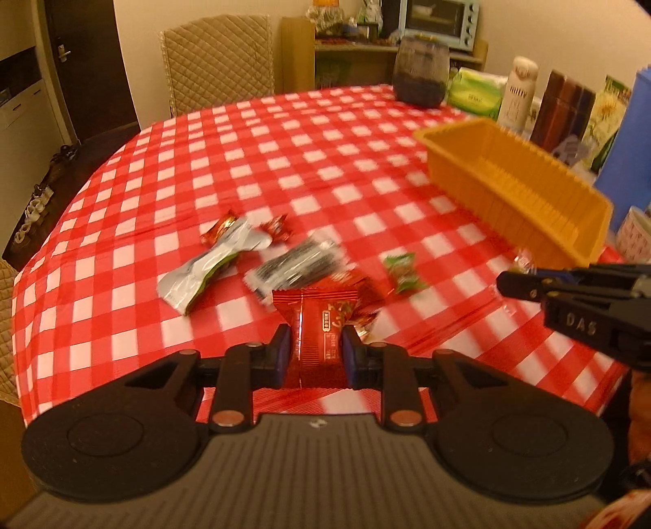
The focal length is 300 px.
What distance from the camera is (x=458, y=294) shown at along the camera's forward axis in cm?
26.6

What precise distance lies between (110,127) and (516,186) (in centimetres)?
320.4

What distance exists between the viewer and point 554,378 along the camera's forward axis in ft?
0.658

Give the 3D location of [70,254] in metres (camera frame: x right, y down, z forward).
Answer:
(-0.307, -0.003, 0.286)

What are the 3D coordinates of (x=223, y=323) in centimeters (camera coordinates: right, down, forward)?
(-8.0, 5.7, 24.6)

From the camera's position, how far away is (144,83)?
1.031 m

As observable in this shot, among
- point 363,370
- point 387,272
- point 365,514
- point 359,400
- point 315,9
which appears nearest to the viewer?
point 365,514

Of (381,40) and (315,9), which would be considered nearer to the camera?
(315,9)

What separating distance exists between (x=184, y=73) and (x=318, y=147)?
2.790 feet

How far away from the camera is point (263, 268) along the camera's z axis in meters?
0.264

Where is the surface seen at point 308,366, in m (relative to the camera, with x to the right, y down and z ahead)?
(-0.004, 0.051, 0.136)

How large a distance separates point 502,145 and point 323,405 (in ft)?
1.534

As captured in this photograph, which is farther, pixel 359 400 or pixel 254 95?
pixel 254 95

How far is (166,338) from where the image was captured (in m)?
0.234

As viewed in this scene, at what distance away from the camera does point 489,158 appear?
1.431 ft

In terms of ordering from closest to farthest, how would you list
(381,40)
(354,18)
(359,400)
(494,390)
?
(494,390) → (359,400) → (381,40) → (354,18)

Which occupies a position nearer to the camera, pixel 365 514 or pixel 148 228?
pixel 365 514

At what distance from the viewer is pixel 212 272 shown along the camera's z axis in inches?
10.03

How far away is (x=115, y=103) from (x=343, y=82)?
2.247m

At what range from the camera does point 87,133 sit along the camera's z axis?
2.200 meters

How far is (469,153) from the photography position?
0.425 meters

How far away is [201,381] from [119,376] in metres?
0.186

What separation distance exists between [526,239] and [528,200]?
142 mm
